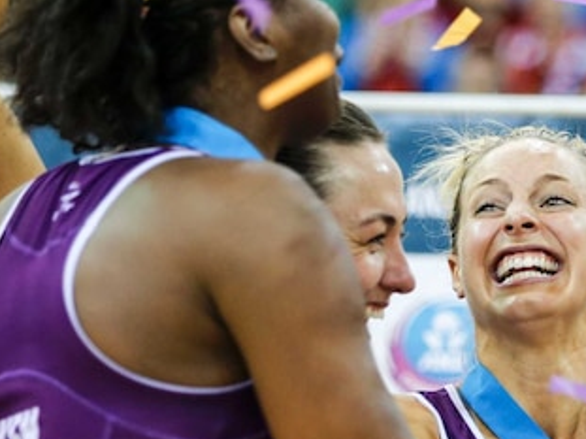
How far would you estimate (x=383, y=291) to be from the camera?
137 inches

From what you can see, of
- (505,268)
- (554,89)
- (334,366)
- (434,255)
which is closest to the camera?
(334,366)

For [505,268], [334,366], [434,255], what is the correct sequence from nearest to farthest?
[334,366] → [505,268] → [434,255]

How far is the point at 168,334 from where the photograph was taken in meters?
2.20

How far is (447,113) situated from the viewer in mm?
4820

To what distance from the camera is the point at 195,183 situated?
7.37 feet

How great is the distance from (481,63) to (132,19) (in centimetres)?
474

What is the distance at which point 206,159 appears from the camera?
7.51ft

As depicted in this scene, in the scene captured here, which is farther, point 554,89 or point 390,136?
point 554,89

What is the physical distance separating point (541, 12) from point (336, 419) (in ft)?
17.7

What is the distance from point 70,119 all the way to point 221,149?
206 millimetres

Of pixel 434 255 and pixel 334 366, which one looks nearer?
pixel 334 366

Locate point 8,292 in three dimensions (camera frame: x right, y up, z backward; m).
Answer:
(-0.32, -0.08, -2.32)

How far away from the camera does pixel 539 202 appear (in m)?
3.52

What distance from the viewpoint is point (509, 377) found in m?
3.50

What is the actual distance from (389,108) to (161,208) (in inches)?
104

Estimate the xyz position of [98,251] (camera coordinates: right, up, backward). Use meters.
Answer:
(-0.21, -0.04, -2.25)

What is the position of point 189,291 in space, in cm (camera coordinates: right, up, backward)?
(-11, -8, -220)

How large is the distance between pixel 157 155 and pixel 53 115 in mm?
199

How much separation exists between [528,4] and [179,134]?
5.31m

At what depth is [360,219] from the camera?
3438mm

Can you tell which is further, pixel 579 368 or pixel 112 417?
pixel 579 368

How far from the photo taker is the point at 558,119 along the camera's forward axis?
15.7 ft
